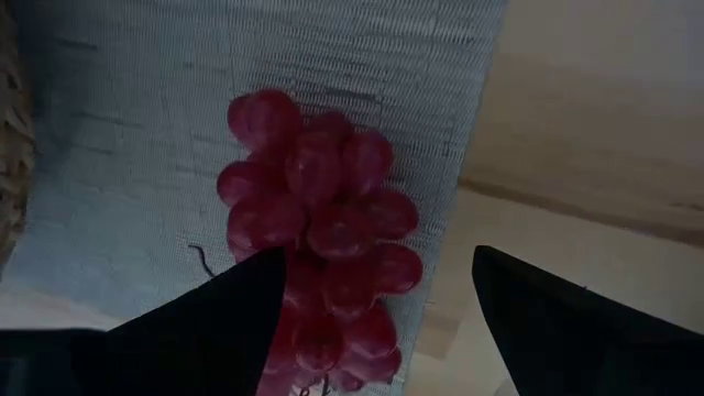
If I drew a straight line from the grapes at 321,250 to the point at 89,160, how long would it be?
Answer:
Around 13.4 centimeters
what's the real distance the point at 513,185 to the point at 182,253
Answer:
Around 15.7 centimeters
The grapes at 321,250: less than 20 centimeters from camera? (yes/no)
Answer:
Yes
Compute the depth of the point at 182,253 in camera coordinates.
Answer:
Around 18.1 centimeters
Between the point at 650,254 and the point at 89,160, which is at greater depth?
Answer:
The point at 89,160
